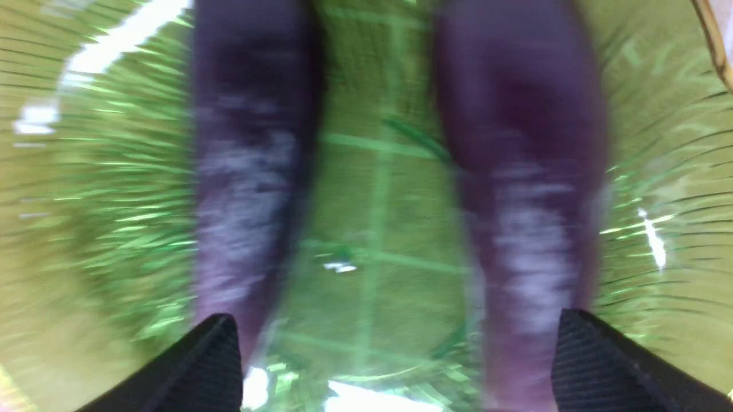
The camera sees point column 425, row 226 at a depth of 17.8cm.
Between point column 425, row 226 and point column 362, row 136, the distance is 3.7cm.
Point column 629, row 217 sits 15.9cm from the camera.
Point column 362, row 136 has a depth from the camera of 17.1cm.
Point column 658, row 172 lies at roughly 14.8cm from the camera.
